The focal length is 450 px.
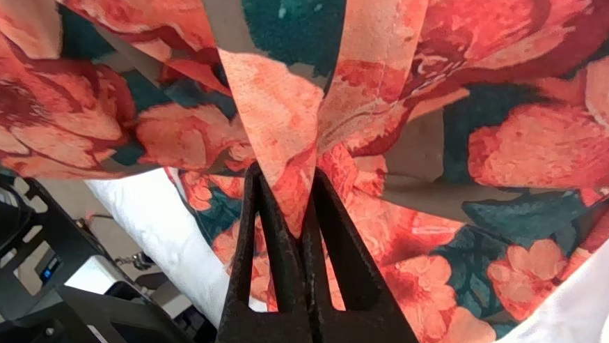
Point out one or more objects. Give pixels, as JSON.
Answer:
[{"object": "shirt", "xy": [502, 112]}]

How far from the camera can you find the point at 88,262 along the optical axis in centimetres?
58.8

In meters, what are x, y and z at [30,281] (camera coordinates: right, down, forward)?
(-0.388, 0.156, 0.589)

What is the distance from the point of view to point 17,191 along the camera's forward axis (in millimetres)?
642

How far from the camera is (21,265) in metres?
0.602

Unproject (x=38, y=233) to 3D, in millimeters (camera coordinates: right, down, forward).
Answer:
(-395, 91, 621)

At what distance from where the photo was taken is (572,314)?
1.318 feet

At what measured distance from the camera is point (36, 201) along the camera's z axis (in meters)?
0.641

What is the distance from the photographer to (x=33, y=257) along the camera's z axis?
60.7cm

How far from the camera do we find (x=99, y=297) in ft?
1.311

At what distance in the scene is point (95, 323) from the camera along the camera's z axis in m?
0.342
